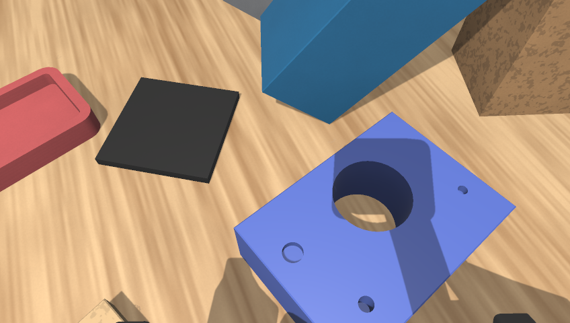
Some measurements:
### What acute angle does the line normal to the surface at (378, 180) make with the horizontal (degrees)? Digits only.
0

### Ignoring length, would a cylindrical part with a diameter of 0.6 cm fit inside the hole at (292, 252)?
Yes.

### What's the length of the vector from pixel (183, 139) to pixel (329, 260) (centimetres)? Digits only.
10.5

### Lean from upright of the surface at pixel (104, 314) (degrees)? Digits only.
90

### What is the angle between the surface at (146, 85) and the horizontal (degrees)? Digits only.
0

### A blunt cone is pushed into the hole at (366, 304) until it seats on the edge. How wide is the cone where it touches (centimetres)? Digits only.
0.6

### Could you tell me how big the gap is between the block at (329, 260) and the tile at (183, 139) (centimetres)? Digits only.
4.0

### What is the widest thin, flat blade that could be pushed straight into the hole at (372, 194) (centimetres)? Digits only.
3.3

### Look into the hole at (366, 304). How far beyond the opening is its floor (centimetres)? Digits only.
0.9

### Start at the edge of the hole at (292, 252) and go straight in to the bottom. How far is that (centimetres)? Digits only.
0.3

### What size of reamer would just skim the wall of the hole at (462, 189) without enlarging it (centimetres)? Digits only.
0.4

